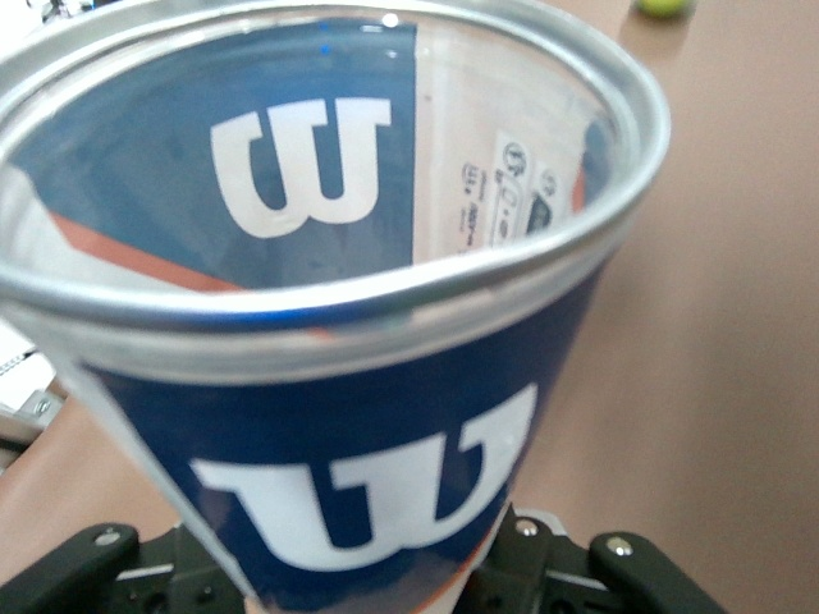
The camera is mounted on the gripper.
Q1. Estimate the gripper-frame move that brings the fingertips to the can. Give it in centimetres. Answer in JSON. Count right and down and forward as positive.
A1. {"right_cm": -2.1, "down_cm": -8.7, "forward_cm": -0.2}

